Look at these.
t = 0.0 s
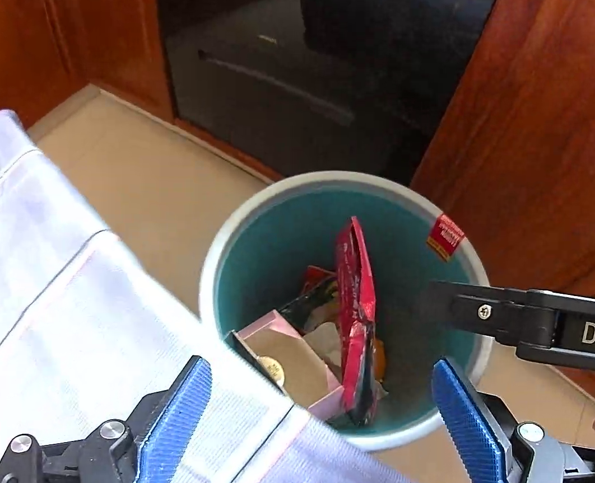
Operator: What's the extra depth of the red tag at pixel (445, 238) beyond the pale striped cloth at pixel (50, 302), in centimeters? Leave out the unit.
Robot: 14.0
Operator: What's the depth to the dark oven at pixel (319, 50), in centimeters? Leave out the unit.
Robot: 44.5
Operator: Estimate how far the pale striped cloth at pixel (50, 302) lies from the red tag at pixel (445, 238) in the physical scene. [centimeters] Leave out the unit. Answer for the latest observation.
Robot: 30.9
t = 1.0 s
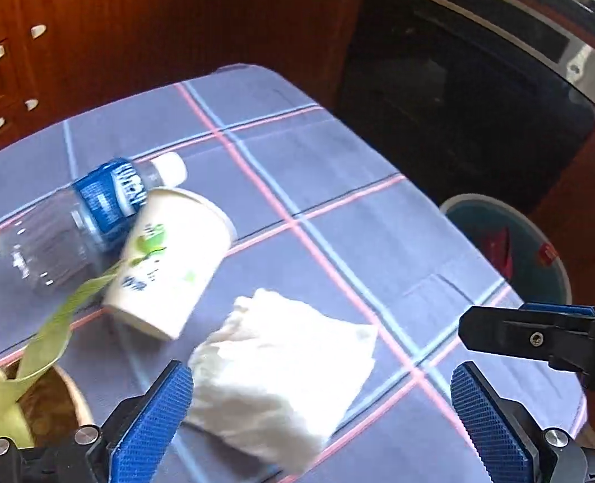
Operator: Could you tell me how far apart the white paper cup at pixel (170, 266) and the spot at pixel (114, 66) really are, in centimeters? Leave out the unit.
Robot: 106.1
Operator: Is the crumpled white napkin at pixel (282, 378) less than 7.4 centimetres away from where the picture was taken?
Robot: No.
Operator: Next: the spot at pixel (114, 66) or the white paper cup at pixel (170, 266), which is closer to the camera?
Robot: white paper cup at pixel (170, 266)
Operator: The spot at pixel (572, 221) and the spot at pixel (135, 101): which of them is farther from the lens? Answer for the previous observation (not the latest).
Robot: spot at pixel (135, 101)
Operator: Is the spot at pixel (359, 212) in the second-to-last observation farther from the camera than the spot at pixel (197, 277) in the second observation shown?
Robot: Yes.
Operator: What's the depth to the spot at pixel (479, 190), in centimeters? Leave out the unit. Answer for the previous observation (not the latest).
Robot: 44.2
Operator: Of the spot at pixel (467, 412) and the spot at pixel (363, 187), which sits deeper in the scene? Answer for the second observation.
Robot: spot at pixel (363, 187)
